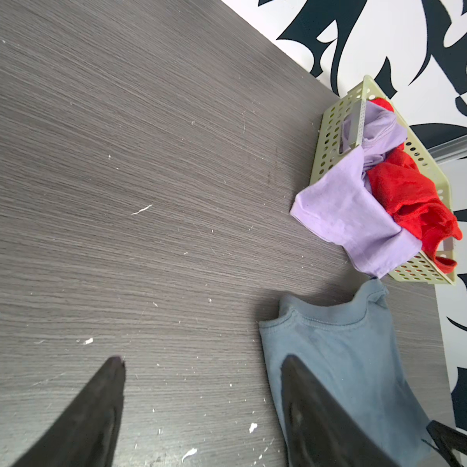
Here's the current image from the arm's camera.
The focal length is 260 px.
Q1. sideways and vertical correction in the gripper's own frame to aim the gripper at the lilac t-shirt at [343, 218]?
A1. Move 20.6 centimeters right and 7.1 centimeters down.

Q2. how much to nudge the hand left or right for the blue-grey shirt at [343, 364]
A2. Approximately 19.4 centimeters right.

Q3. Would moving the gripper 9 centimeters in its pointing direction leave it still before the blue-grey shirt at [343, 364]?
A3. yes

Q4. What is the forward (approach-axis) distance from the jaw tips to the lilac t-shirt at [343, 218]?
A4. About 26.8 centimeters, forward only.

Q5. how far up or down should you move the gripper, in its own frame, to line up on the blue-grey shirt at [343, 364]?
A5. Move the gripper 22.4 centimeters down.

